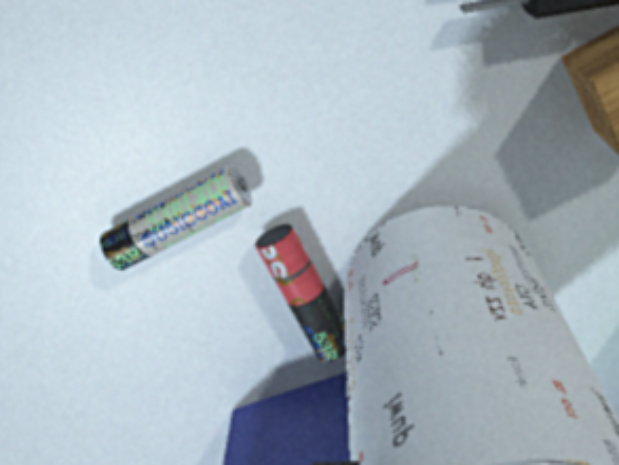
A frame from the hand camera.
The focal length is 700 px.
Operator: Tell me if the battery at column 303, row 290 is farther away than the can at column 491, row 461.
Robot: yes
Operator: Tell me the depth offset from the point at column 524, row 326 to the point at column 132, row 318.
Robot: 88 millimetres
Operator: What's the spatial distance between the battery at column 303, row 290 and the can at column 491, row 461?
Robot: 112 millimetres
Operator: is the point at column 121, row 195 further away than 100 millimetres from cam
Robot: yes
Operator: Find the distance between the point at column 87, row 379 and the camera.
Robot: 269 millimetres
Operator: need distance the point at column 296, row 26 to the point at column 87, row 379
Robot: 154 millimetres
Operator: i need the depth for the point at column 571, row 366
Robot: 159 millimetres
